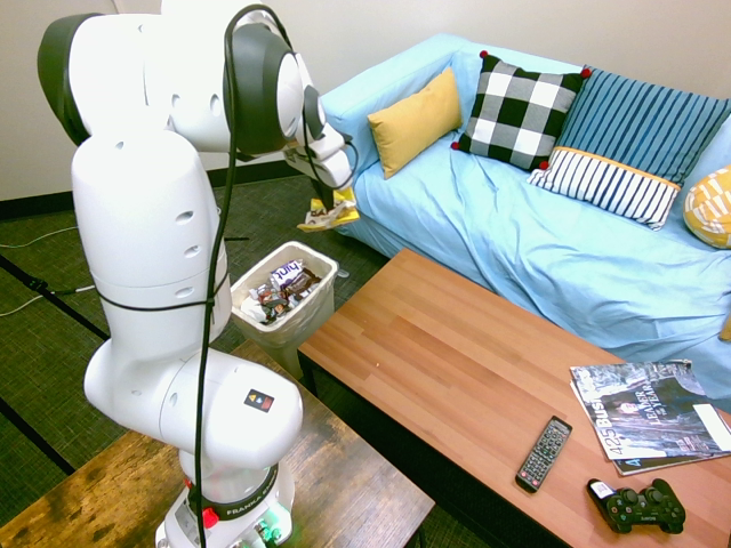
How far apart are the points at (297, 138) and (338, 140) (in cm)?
11.7
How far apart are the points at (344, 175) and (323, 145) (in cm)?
7.4
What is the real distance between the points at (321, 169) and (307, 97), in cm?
18.1
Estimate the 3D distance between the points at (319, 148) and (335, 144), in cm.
3.4
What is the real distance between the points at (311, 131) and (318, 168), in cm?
15.6
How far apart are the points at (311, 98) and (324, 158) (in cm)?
13.5
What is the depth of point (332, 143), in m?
0.85
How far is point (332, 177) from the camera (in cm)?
87.8
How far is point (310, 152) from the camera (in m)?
0.86
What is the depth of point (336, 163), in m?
0.87
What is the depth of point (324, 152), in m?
0.85
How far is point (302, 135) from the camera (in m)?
0.76
